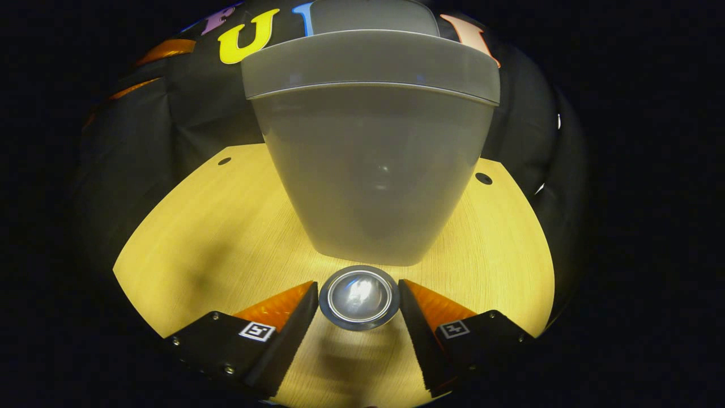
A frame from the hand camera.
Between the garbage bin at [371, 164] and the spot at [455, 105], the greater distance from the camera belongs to the garbage bin at [371, 164].
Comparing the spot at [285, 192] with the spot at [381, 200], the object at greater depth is the spot at [285, 192].
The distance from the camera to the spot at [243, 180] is 0.36 meters.
